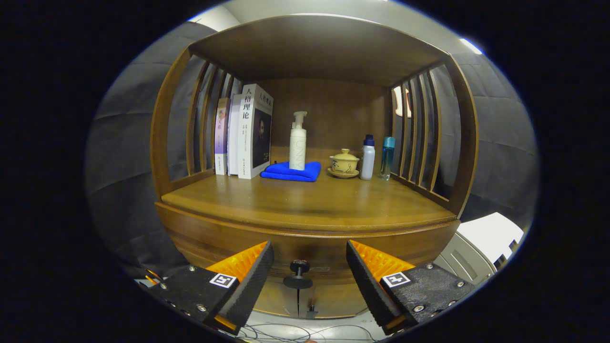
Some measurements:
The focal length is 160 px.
I need to know which of the spot at (341, 113) and the spot at (279, 174) is farther from the camera. the spot at (341, 113)
Less than 20 inches from the camera: is that where the spot at (260, 201) is? yes
What depth would a depth sensor at the camera report for the spot at (282, 119)? A rough figure will do. 19 inches
Can you measure the spot at (260, 201) to the spot at (261, 218)? A rough figure will do. 2 inches
What distance separates the spot at (414, 101) from the camera? A rough figure will do. 11 inches
